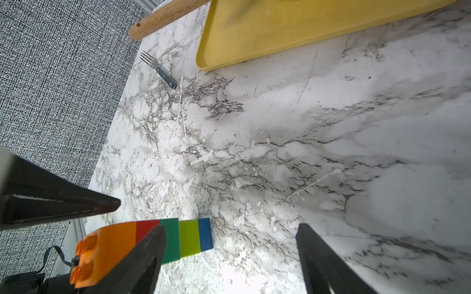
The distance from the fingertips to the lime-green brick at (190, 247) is 9.8cm.
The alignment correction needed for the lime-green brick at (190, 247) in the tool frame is 4.1cm to the left and 7.8cm down.
